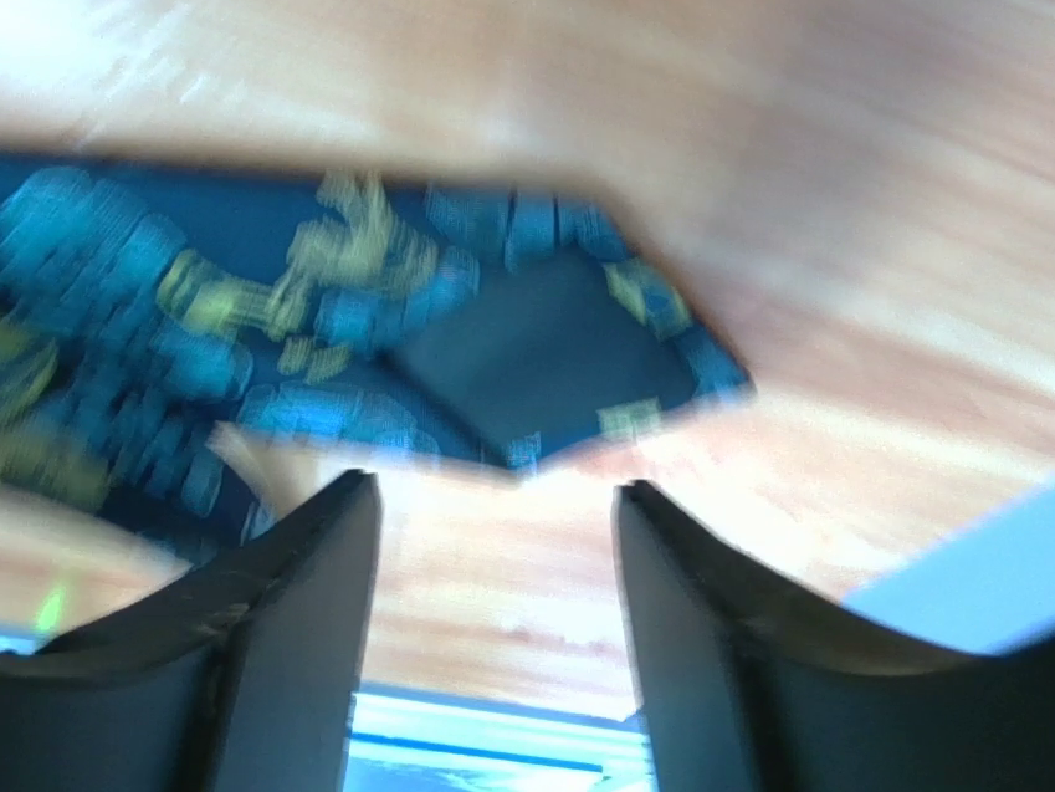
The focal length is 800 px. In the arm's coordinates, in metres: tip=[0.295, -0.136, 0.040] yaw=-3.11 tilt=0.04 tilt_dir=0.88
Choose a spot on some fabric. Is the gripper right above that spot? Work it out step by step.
Fabric: at (13, 311)
Going straight down, the gripper lands at: (496, 404)
Offset right in the picture ~ -0.089 m
Offset up in the picture ~ 0.023 m
Picture right, in the arm's axes = (cos(yaw), sin(yaw)) = (cos(-3.11), sin(-3.11)) = (-1.000, -0.032)
Picture up, in the arm's axes = (-sin(yaw), cos(yaw)) = (0.032, -1.000)
Move = offset right * picture right + offset up * picture up = -0.089 * (-1.000, -0.032) + 0.023 * (0.032, -1.000) = (0.090, -0.020) m
Target = tip + move = (0.295, -0.136) + (0.090, -0.020) = (0.385, -0.156) m
Length of the move = sqrt(0.090**2 + (-0.020)**2) = 0.092 m
Lined up (within 0.02 m)? 0.092 >= 0.02, so no
